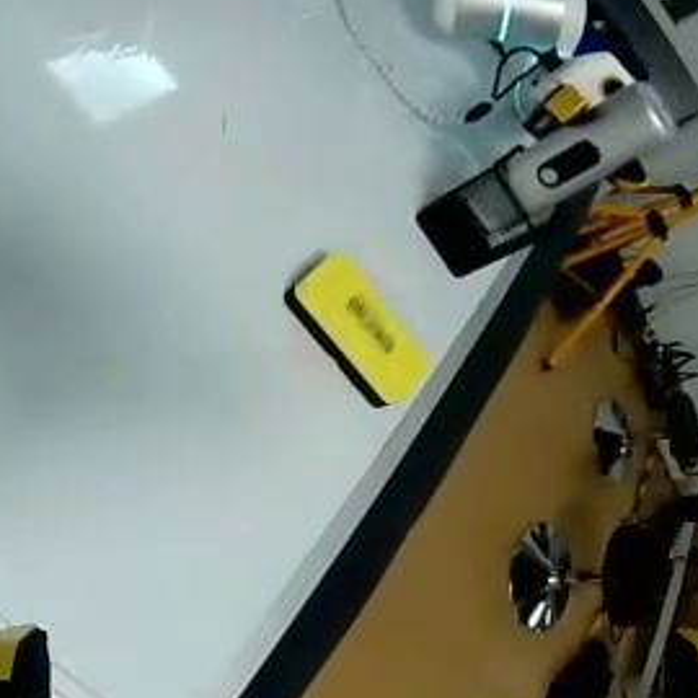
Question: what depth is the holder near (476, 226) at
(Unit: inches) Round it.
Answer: 18 in.

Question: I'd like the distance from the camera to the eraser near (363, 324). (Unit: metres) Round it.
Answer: 0.37 m.

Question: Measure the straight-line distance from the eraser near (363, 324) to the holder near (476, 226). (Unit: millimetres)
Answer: 159 mm.

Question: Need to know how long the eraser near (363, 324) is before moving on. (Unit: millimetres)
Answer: 116 mm.

